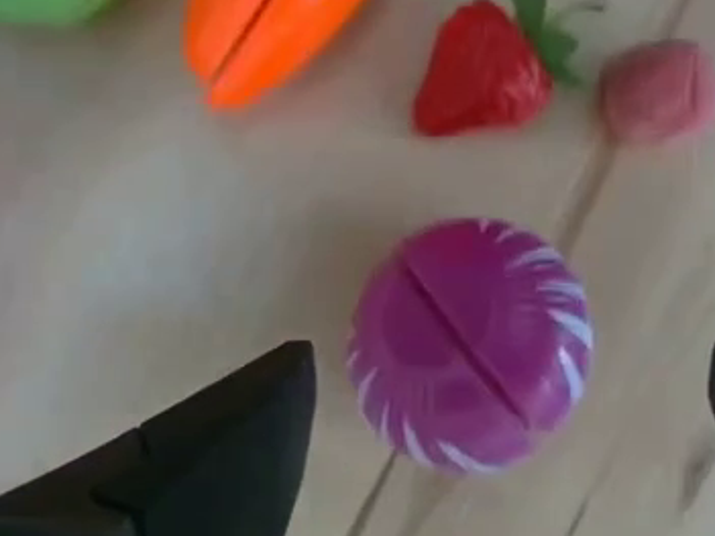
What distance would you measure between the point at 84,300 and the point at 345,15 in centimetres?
9.0

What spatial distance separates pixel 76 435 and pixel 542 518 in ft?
0.39

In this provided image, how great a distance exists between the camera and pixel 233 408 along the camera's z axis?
8.2cm

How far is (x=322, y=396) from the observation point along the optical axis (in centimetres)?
17.2

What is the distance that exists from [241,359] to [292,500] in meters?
0.07

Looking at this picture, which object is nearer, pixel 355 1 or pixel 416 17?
pixel 355 1

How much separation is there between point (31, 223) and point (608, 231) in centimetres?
14.4

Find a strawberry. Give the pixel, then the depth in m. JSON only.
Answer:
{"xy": [483, 72], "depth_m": 0.151}

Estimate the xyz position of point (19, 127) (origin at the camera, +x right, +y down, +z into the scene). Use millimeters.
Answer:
(-76, -32, 165)

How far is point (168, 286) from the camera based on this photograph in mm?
168

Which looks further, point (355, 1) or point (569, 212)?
point (569, 212)

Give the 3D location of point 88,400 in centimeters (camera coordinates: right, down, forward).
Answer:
(-6.2, 3.1, 16.8)

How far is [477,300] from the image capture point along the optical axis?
0.430 ft

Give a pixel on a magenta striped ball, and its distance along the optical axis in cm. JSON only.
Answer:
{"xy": [469, 345], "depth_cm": 12.9}

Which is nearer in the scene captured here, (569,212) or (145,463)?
(145,463)

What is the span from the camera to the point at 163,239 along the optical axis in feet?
0.55

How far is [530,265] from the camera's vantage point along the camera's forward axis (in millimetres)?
134

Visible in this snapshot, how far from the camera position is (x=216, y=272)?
0.17 m

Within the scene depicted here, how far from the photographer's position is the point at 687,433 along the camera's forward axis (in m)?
0.18
